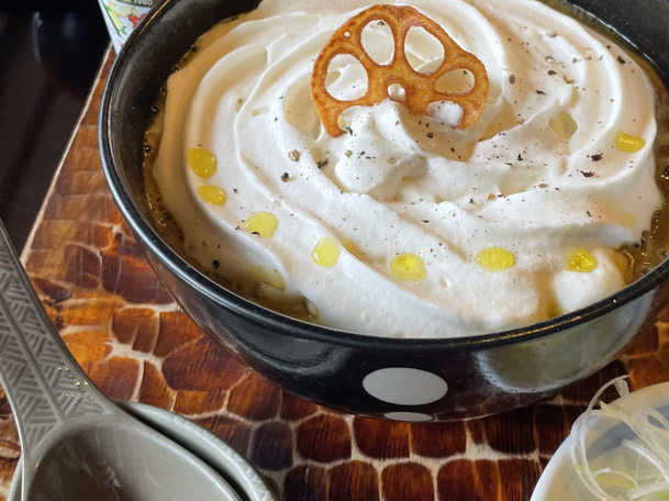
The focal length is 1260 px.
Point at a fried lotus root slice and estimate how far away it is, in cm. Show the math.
Pixel: (397, 67)
Edges: (314, 63), (488, 77)
Apparent size = √((488 - 314)² + (77 - 63)²) = 175 px
Actual size ≈ 5.1 cm
Distance = focal length · actual size / apparent size = 1260 · 5.1 / 175 = 36.7 cm
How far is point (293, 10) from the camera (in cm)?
40.3
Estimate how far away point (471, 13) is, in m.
0.40
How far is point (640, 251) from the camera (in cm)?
36.3
